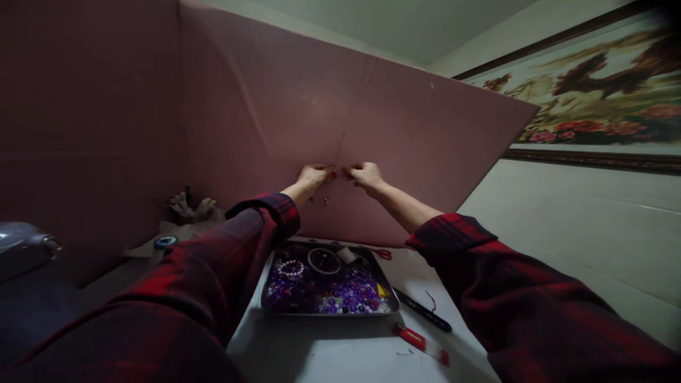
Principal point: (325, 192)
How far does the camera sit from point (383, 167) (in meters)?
0.424

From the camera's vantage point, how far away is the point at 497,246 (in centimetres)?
18.3

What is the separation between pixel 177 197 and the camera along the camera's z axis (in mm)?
406

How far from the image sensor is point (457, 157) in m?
0.430

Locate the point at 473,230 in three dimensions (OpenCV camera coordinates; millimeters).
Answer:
(179, 62, 202)

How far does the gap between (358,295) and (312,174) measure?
0.348 m

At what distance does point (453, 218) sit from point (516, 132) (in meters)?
0.442

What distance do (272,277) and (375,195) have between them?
1.009 ft

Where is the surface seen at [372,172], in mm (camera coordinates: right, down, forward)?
(89, -52, 329)

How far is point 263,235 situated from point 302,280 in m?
0.241

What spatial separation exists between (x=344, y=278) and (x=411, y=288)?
181 millimetres

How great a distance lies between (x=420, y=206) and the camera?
10.00 inches

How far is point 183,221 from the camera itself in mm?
433

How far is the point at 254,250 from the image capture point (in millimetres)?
181

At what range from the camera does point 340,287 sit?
1.170 ft

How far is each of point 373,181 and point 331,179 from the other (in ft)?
0.474

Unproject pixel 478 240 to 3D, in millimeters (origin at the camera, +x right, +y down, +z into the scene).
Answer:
(174, 73, 191)

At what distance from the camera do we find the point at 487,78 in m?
1.363
